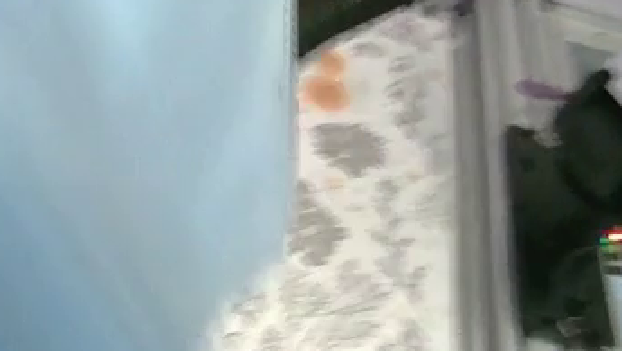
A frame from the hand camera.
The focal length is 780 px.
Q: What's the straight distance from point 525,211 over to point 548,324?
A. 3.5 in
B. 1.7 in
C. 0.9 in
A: A. 3.5 in
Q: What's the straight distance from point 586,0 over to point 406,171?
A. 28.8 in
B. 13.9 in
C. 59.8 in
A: B. 13.9 in
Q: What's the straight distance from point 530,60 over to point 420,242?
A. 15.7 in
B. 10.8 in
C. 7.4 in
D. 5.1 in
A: B. 10.8 in
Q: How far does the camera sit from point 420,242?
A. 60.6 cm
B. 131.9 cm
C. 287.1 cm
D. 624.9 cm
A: A. 60.6 cm
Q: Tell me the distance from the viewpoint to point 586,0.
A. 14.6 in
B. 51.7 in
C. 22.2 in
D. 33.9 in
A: D. 33.9 in
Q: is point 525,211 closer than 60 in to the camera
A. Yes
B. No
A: A. Yes
